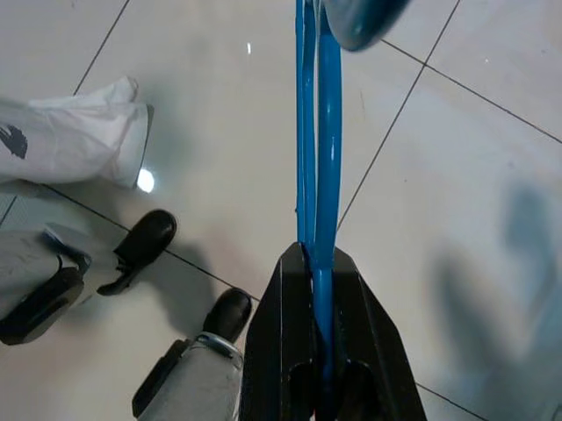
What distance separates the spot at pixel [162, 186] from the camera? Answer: ~27 in
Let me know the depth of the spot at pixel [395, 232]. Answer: ~28 in
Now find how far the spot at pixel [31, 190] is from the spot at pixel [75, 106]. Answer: ~7 in
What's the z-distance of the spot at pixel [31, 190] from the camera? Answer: ~26 in
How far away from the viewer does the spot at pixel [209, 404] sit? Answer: ~11 in
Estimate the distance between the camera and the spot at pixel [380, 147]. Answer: ~28 in
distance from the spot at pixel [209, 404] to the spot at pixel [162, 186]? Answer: ~18 in
